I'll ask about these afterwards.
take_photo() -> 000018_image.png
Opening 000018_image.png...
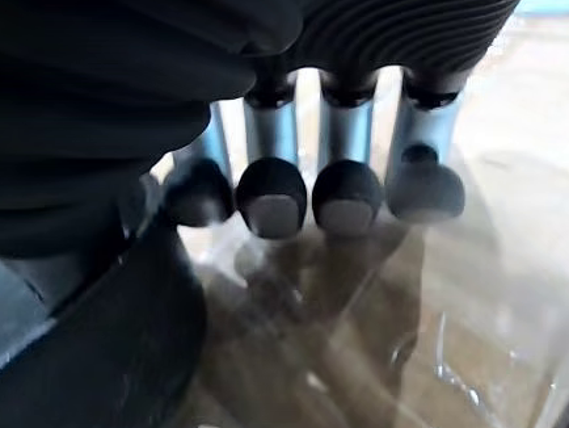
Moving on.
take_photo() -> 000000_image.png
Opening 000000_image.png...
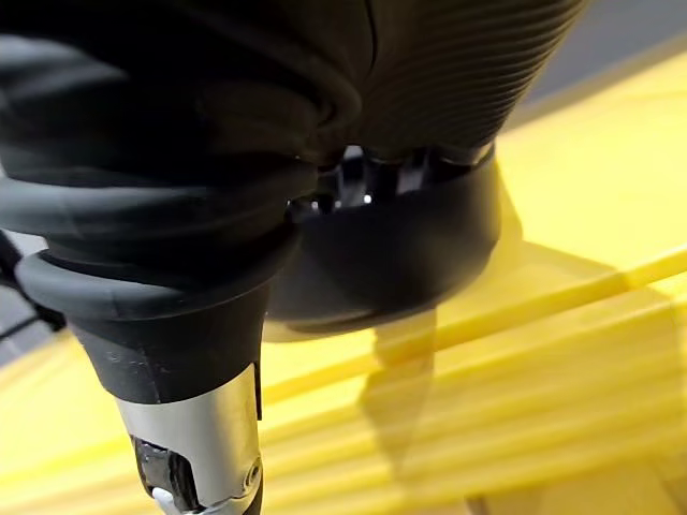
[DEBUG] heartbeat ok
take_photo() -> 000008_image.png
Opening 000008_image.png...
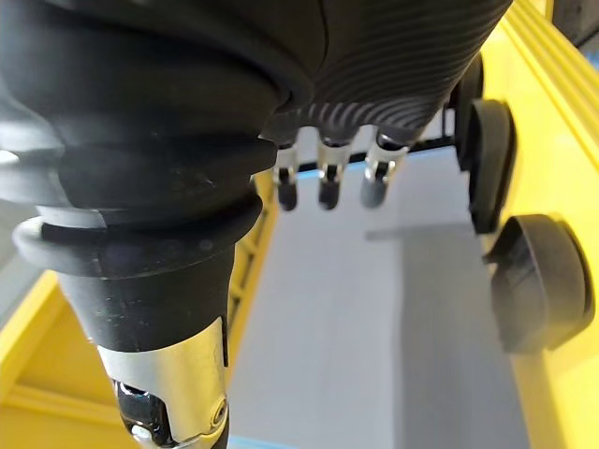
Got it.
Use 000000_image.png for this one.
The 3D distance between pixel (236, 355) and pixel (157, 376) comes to 15 mm.
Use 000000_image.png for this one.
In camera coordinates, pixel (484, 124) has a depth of 79 mm.
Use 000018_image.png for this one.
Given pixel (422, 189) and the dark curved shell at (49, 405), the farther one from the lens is pixel (422, 189).
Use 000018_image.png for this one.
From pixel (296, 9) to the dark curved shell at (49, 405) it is 87 mm.
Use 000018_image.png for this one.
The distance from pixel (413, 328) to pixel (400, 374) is 13 mm.
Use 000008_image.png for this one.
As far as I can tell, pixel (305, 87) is 62 mm from the camera.
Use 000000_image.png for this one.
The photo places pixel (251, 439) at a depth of 84 mm.
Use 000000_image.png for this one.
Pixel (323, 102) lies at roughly 59 mm from the camera.
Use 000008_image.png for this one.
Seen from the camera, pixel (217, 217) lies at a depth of 60 mm.
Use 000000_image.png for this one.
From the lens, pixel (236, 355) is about 68 mm away.
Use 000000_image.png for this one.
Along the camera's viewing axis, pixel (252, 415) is 82 mm out.
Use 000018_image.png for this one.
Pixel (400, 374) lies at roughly 97 mm from the camera.
